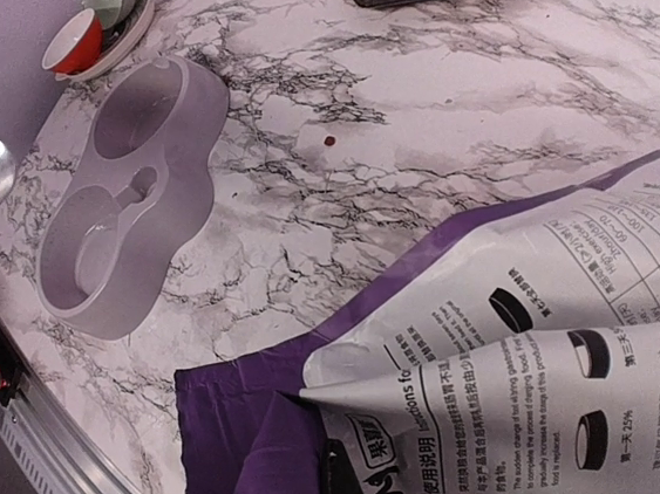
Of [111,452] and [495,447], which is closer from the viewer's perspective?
[495,447]

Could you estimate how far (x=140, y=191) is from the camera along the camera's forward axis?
0.331m

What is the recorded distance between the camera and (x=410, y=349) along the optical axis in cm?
12.5

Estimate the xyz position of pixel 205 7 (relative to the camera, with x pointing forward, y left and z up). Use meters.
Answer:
(0.471, 0.167, 0.331)

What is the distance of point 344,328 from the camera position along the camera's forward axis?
14.1 cm

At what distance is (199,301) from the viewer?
1.062 ft

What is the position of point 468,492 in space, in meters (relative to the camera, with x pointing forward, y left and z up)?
(0.094, -0.039, -0.068)

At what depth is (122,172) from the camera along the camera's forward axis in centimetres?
33.1

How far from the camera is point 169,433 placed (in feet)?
0.963

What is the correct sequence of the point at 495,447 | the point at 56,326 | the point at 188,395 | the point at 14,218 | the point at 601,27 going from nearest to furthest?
1. the point at 495,447
2. the point at 188,395
3. the point at 601,27
4. the point at 56,326
5. the point at 14,218

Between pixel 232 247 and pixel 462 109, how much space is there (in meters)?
0.222

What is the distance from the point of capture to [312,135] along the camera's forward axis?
1.120 feet

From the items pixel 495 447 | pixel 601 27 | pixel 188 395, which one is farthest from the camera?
pixel 601 27

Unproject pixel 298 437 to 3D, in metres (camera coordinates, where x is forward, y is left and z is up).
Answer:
(0.084, 0.007, -0.043)

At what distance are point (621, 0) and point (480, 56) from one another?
19.7 cm

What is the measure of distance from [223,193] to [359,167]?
0.124 meters

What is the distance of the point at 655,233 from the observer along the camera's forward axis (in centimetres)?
9.5

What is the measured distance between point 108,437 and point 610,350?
38.9 cm

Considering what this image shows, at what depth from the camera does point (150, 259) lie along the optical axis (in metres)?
0.326

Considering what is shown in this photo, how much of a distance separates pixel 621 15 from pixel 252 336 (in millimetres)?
467

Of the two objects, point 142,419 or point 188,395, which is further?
point 142,419

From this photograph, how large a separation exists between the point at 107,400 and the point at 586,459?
14.90 inches

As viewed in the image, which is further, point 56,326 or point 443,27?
point 56,326
